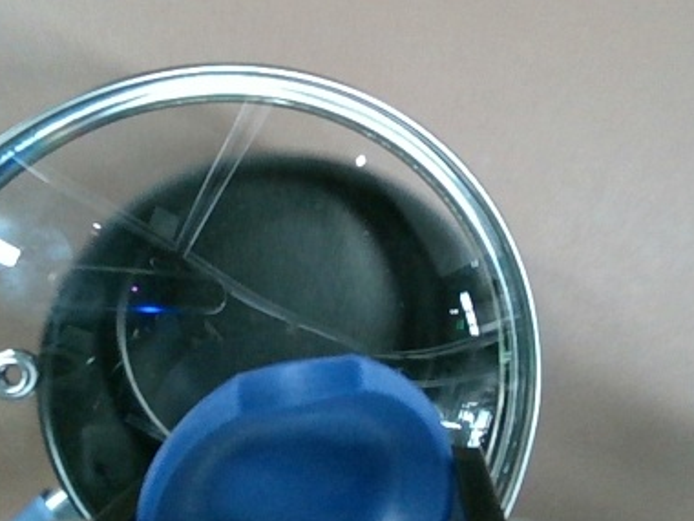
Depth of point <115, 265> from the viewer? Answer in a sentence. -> Its depth is about 27.1 centimetres.
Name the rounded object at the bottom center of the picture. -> A blue knob
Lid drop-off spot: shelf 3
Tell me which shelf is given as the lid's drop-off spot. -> Shelf 3
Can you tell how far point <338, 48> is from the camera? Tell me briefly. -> Around 31.9 centimetres.
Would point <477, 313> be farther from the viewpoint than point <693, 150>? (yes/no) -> No.
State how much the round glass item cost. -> I can't tell its price from the photo.
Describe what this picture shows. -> A round, clear glass lid with a shiny rim is seen from above, with a rounded blue piece in front and a dark round shape behind the glass, against a plain beige-grey surface.
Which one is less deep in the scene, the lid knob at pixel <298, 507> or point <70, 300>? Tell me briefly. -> The lid knob at pixel <298, 507>.
